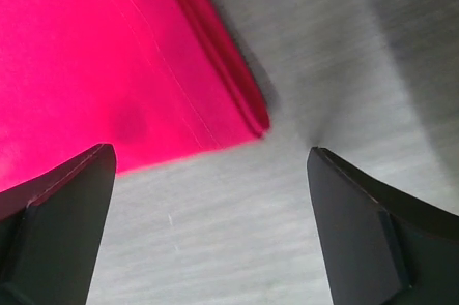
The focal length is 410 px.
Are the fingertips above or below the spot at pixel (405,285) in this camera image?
above
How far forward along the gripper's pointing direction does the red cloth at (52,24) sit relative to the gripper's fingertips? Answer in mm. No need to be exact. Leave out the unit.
39
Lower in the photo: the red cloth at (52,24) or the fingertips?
the fingertips
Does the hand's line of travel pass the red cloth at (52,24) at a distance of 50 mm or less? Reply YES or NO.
NO
